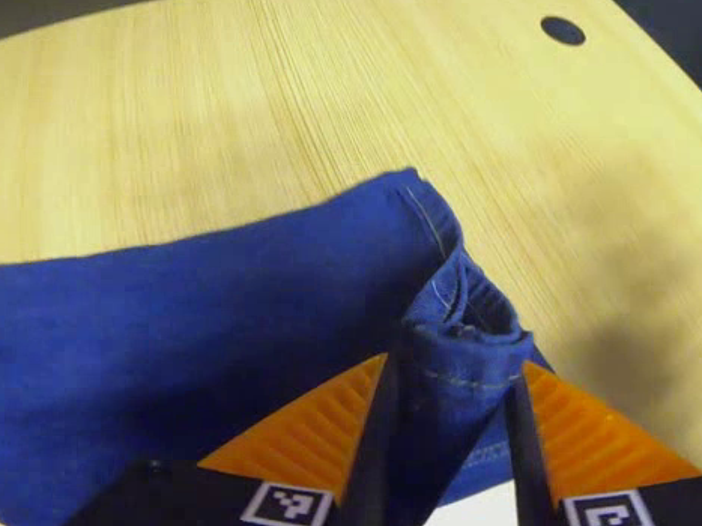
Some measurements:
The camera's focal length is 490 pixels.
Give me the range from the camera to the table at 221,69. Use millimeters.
347 millimeters
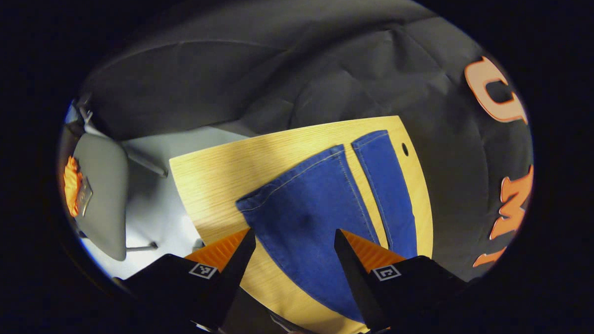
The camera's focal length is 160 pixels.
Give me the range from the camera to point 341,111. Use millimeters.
689 millimeters
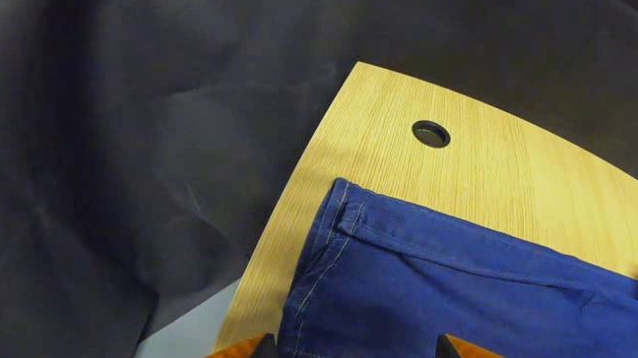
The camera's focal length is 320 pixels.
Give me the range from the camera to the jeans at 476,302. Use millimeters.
203 millimeters
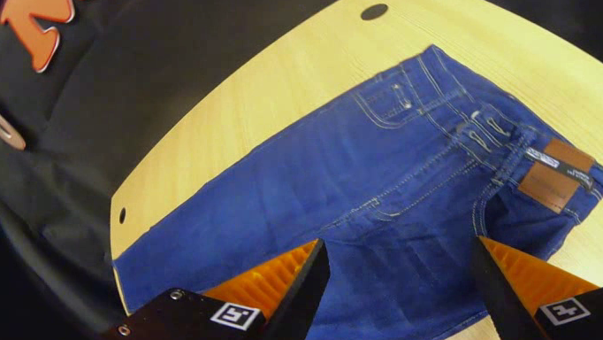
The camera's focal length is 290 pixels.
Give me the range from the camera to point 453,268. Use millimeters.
189 millimeters
